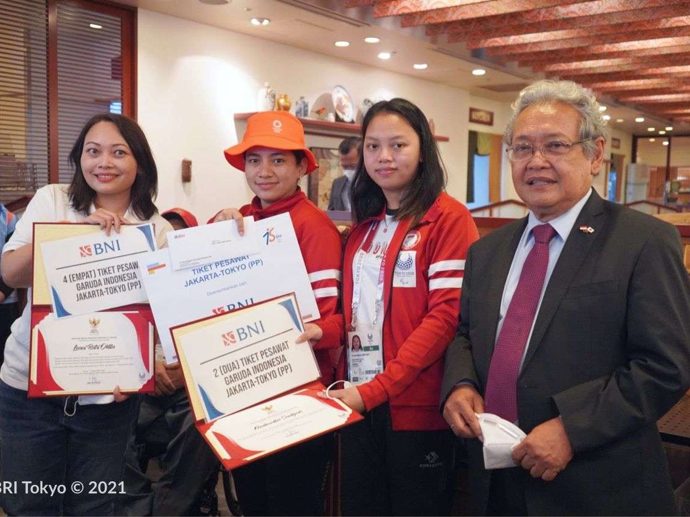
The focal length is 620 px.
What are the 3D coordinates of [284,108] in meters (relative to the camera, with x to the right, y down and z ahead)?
(-0.64, -1.59, 6.57)

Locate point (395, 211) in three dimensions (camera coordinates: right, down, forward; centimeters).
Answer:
(15, -14, 180)

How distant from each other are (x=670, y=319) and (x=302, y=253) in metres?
0.98

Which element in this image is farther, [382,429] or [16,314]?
[16,314]

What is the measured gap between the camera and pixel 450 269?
168 centimetres

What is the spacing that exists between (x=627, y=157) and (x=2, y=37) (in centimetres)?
1560

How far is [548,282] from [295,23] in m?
5.27

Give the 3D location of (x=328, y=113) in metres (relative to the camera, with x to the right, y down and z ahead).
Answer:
(-0.20, -1.73, 7.43)

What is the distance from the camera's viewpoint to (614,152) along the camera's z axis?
51.9 ft

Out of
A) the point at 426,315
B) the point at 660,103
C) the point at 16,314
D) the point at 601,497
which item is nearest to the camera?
the point at 601,497

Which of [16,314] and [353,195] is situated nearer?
[353,195]

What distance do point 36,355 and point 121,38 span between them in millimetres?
4702

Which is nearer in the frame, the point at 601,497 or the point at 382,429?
the point at 601,497

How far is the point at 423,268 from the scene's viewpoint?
1.69 metres

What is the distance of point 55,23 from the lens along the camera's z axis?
512 centimetres

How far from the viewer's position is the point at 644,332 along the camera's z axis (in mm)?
1265

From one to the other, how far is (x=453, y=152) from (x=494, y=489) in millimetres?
8676

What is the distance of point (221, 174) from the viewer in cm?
646

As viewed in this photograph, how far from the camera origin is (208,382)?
5.12 ft

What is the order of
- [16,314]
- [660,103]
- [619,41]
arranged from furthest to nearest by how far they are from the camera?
[660,103]
[619,41]
[16,314]

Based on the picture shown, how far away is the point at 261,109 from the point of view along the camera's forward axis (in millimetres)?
6640

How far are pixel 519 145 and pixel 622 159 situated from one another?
16.5 m

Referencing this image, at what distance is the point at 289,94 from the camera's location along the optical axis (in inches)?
278
